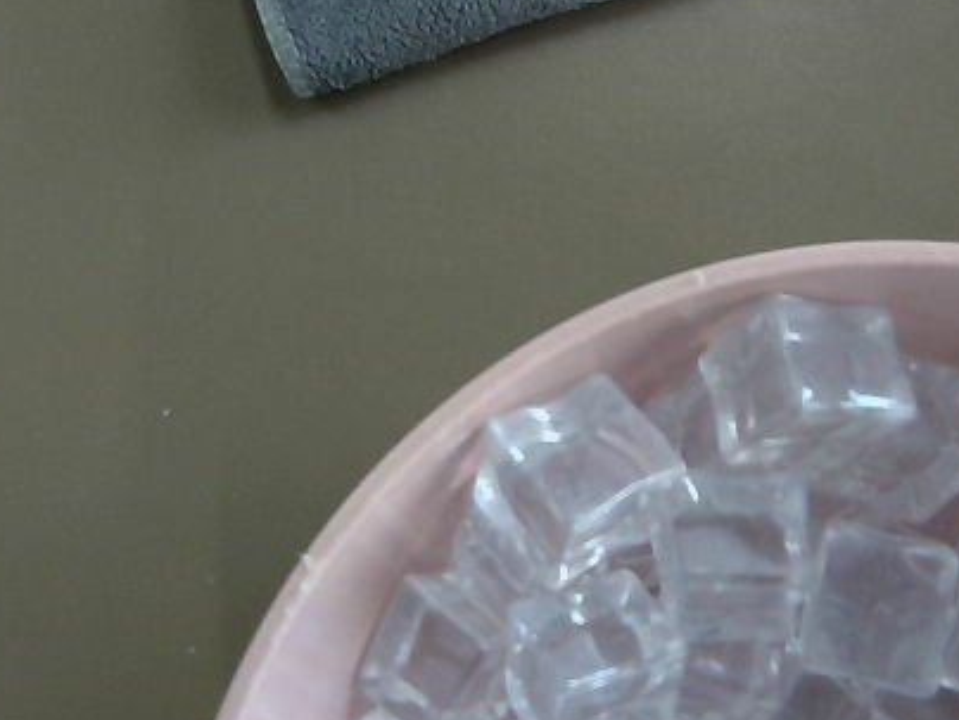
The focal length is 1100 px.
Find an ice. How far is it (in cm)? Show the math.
Position in the image: (877, 621)
Edges: (864, 681), (897, 535)
Size in pixels = sqrt((897 - 864)**2 + (681 - 535)**2) = 150 px
Actual size ~ 2.3 cm
Distance = focal length * actual size / size in pixels = 1100 * 2.3 / 150 = 16.9 cm
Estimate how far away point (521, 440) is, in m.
0.17
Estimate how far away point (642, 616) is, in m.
0.18
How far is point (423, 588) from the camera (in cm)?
17.9
